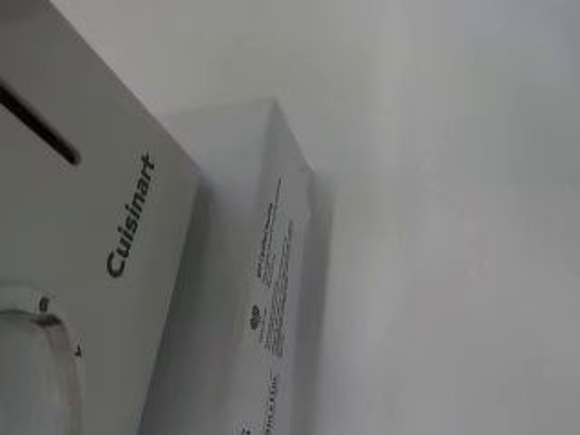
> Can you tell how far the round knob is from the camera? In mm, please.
119
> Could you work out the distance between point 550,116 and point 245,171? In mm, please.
142
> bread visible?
no
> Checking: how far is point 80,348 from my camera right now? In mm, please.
146
